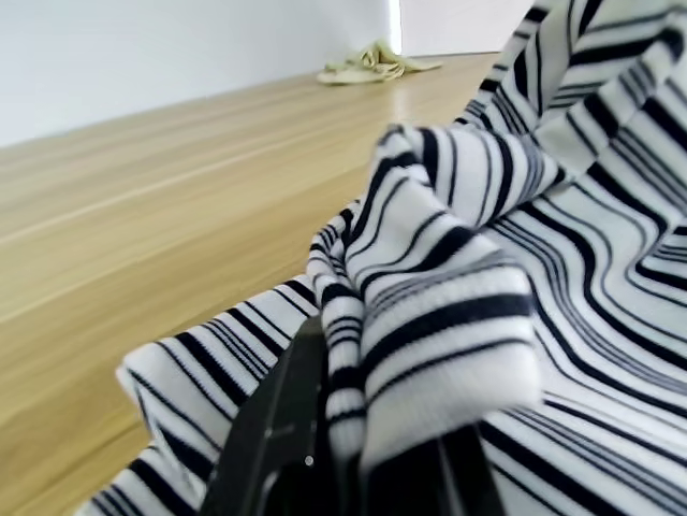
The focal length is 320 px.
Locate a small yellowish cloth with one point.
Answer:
(376, 62)

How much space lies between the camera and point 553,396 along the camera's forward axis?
0.092 meters

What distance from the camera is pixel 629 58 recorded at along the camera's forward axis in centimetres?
10.5

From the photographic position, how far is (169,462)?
8.4 centimetres

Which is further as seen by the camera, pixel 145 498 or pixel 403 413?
pixel 145 498

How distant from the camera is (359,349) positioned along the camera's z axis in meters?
0.068

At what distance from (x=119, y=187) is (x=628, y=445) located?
36.7 centimetres

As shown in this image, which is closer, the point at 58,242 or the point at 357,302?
the point at 357,302

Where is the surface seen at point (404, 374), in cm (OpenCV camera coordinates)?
(1.1, 1.8, 6.2)

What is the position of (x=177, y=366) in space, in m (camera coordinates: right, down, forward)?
(-0.050, 0.025, 0.096)

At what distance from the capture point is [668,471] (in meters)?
0.080

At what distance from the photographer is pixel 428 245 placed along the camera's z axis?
0.066 m

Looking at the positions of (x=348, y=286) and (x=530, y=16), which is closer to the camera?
(x=348, y=286)

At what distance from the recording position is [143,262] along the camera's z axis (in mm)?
189

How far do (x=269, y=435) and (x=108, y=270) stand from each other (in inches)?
7.16

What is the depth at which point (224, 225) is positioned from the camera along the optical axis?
0.218 meters

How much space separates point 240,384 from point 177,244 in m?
0.141

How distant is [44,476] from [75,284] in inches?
4.40
